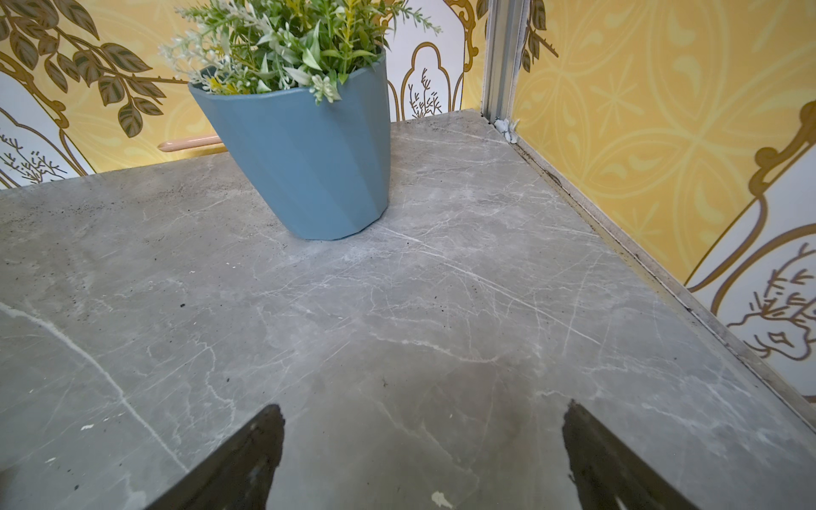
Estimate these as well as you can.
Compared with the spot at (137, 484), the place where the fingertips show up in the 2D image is higher.
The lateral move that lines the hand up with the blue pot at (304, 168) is 82 mm left.
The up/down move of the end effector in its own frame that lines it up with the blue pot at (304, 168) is 49 mm up.
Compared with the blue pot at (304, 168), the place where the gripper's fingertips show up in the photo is lower.
